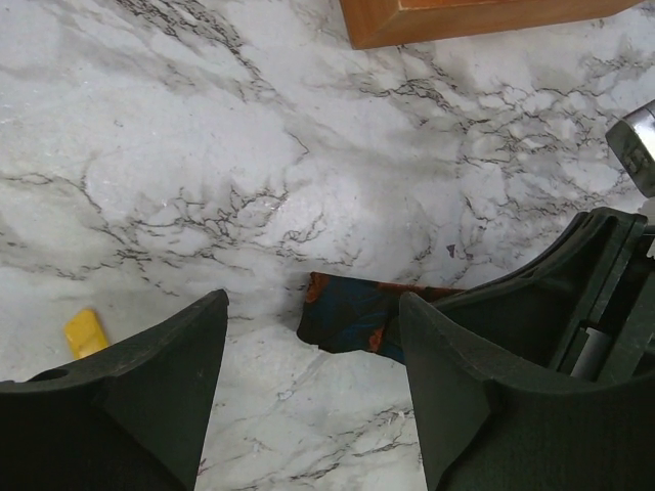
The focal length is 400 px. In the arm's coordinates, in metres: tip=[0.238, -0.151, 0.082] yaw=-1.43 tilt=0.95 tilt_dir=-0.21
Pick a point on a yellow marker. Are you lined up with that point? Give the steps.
Yellow marker: at (85, 335)
Spot straight below the gripper: (259, 285)
Error right in the picture ≈ -0.079 m
Error up in the picture ≈ -0.018 m
Picture right, in the arm's axes = (cos(yaw), sin(yaw)) = (cos(-1.43), sin(-1.43)) = (0.140, -0.990)
Picture up, in the arm's axes = (-sin(yaw), cos(yaw)) = (0.990, 0.140)
Move = error right × picture right + error up × picture up = -0.079 × (0.140, -0.990) + (-0.018) × (0.990, 0.140) = (-0.029, 0.076) m
Target = tip + move = (0.238, -0.151) + (-0.029, 0.076) = (0.209, -0.075) m
Distance to move = √((-0.029)² + 0.076²) = 0.081 m
Lined up (within 0.02 m)? 0.081 ≥ 0.02, so no
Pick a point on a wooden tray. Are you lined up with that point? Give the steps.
Wooden tray: at (379, 23)
Spot straight below the gripper: (259, 285)
Error right in the picture ≈ 0.052 m
Error up in the picture ≈ 0.135 m
Picture right, in the arm's axes = (cos(yaw), sin(yaw)) = (cos(-1.43), sin(-1.43)) = (0.140, -0.990)
Picture up, in the arm's axes = (-sin(yaw), cos(yaw)) = (0.990, 0.140)
Move = error right × picture right + error up × picture up = 0.052 × (0.140, -0.990) + 0.135 × (0.990, 0.140) = (0.141, -0.033) m
Target = tip + move = (0.238, -0.151) + (0.141, -0.033) = (0.379, -0.184) m
Distance to move = √(0.141² + (-0.033)²) = 0.145 m
Lined up (within 0.02 m)? 0.145 ≥ 0.02, so no
